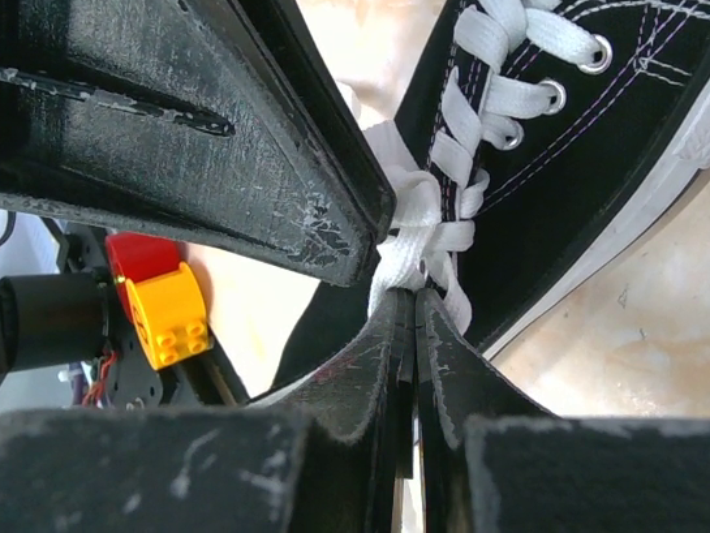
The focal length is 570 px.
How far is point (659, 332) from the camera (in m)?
0.16
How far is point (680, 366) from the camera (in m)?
0.16
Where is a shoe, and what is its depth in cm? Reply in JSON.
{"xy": [610, 34], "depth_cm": 13.4}
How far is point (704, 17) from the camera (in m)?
0.12
